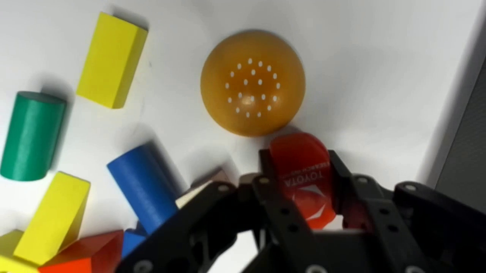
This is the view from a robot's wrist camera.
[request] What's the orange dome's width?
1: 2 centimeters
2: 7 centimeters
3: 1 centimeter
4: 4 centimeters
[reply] 2
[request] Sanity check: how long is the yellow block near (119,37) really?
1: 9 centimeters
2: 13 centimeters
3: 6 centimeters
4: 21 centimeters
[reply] 3
